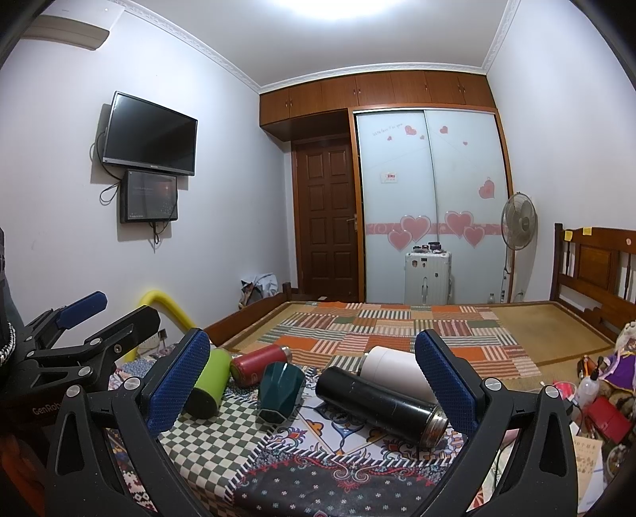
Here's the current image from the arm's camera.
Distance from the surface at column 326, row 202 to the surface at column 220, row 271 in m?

1.60 m

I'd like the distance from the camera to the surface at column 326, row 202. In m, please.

2.93 m

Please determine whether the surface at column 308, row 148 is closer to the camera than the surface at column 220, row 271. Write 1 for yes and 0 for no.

0

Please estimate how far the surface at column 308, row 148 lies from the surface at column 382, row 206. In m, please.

1.39 m

